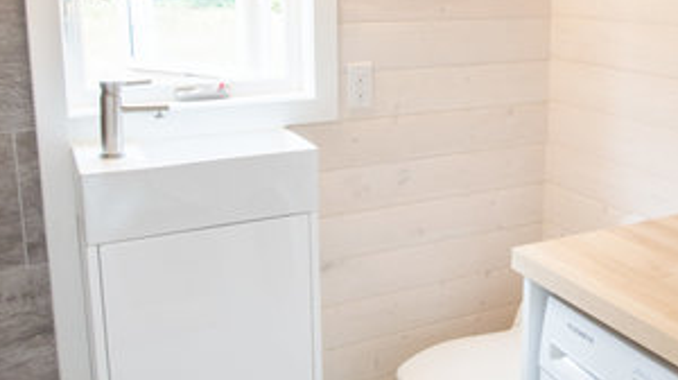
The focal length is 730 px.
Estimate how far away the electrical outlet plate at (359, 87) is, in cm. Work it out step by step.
Edges: (359, 62), (359, 111)
Physical size: about 14.2 cm
Apparent size = 111 - 62 = 49 px
Depth = focal length * physical size / apparent size = 730 * 14.2 / 49 = 211.6 cm
